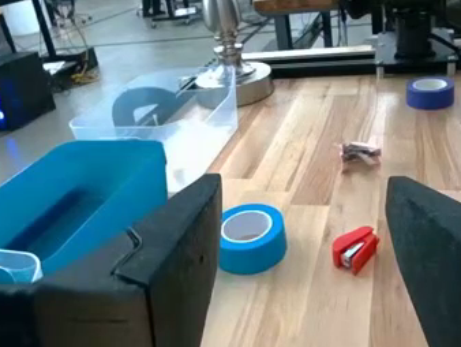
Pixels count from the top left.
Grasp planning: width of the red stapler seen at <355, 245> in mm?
27 mm
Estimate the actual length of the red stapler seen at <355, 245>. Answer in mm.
42 mm
